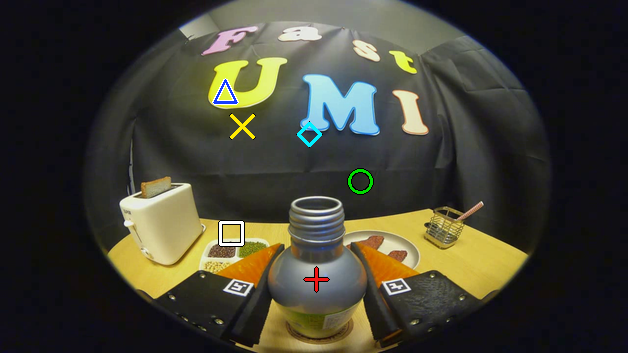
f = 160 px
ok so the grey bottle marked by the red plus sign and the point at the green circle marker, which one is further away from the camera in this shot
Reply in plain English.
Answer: the point at the green circle marker
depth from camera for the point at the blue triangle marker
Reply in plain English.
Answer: The camera is 42.2cm from the point at the blue triangle marker.
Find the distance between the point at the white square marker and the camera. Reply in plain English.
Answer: It's 37.3cm away.
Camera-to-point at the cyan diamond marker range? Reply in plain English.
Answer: Its depth is about 52.2cm.
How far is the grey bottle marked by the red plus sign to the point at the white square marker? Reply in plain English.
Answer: They're about 39.3cm apart.
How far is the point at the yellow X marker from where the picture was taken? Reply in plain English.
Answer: The camera is 46.5cm from the point at the yellow X marker.
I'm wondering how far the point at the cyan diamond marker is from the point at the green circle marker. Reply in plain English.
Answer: Close to 26.9cm.
